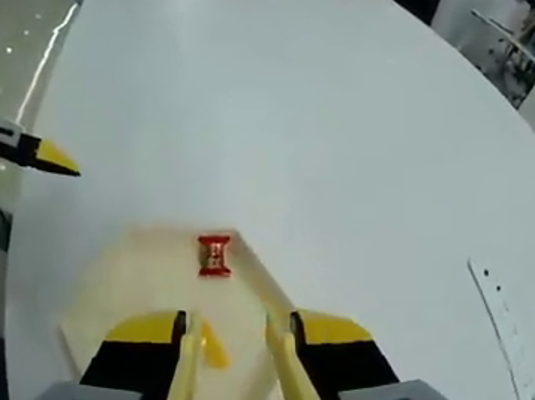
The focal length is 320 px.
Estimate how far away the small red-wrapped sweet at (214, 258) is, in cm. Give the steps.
Actual size ≈ 4.1 cm
Edges: (214, 235), (214, 276)
Apparent size = 276 - 235 = 41 px
Depth = focal length · actual size / apparent size = 320 · 4.1 / 41 = 32.0 cm
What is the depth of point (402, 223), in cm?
38.0
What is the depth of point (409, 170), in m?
0.448
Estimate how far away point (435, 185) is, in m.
0.434
